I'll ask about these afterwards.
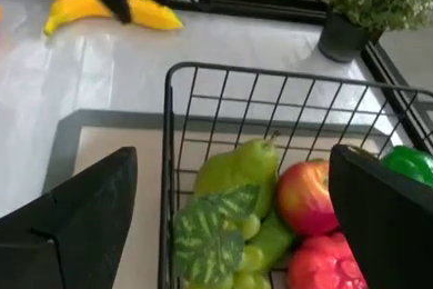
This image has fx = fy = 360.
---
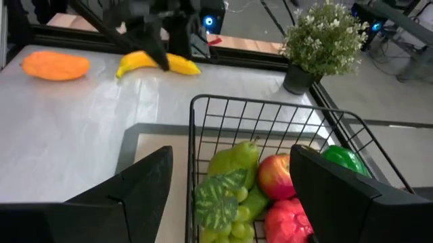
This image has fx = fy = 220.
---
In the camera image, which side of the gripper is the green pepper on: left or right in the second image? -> Right.
